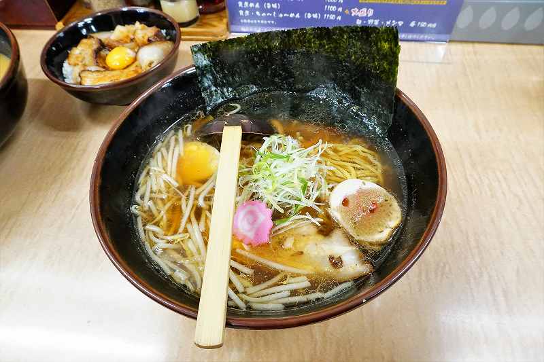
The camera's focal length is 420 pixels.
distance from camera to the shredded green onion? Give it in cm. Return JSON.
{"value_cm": 27.8}

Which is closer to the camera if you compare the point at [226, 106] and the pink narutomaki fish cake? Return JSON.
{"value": "pink narutomaki fish cake"}

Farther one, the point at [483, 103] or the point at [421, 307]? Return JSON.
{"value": "point at [483, 103]"}

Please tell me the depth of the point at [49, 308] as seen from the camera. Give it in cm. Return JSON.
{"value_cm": 26.6}

